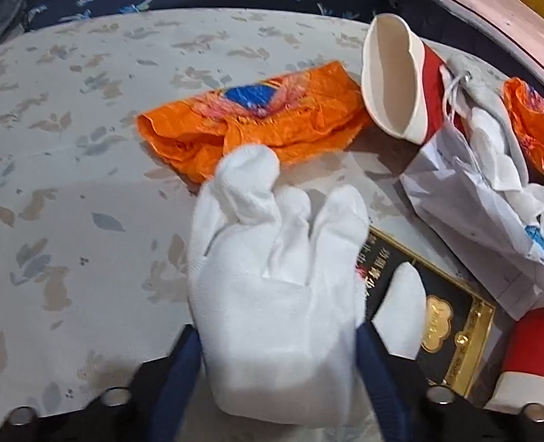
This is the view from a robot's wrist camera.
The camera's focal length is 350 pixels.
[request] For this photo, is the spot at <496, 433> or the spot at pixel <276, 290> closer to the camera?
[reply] The spot at <496, 433>
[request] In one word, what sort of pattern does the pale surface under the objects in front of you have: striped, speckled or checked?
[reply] Speckled
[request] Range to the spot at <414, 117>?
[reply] 0.167m
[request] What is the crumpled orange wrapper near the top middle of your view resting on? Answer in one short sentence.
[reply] It is resting on the grey patterned surface.
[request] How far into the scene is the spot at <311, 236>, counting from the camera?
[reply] 0.132m
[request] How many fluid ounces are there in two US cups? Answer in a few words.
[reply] 16 fluid ounces
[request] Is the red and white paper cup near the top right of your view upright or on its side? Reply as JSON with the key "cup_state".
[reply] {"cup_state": "on its side"}
